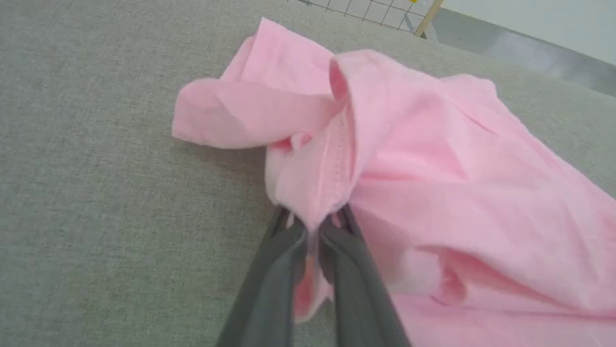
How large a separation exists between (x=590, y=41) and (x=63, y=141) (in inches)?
56.00

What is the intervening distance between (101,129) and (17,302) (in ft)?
0.294

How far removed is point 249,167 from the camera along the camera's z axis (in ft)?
0.604

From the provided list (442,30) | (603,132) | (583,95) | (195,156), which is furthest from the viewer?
(442,30)

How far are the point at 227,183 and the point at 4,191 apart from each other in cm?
10.4

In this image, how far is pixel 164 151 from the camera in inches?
6.88

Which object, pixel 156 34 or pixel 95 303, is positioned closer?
pixel 95 303

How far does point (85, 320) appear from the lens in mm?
129

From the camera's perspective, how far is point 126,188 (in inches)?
6.27

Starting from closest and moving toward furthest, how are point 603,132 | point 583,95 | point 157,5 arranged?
point 157,5
point 603,132
point 583,95

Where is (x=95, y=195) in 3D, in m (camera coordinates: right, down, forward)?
(-0.104, 0.010, 0.154)

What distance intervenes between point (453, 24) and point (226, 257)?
110.0 centimetres

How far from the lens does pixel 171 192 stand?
0.541ft

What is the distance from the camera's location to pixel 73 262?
5.44 inches

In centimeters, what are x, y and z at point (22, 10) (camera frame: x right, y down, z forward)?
(-19.2, -10.9, 20.1)

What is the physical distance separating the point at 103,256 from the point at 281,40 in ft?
0.583

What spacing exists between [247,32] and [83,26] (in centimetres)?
11.2

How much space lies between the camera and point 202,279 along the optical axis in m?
0.149

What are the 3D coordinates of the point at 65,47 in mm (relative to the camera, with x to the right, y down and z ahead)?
(-152, -79, 193)

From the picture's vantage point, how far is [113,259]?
143mm

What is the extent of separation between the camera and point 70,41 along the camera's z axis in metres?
0.196

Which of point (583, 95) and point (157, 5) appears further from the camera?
point (583, 95)
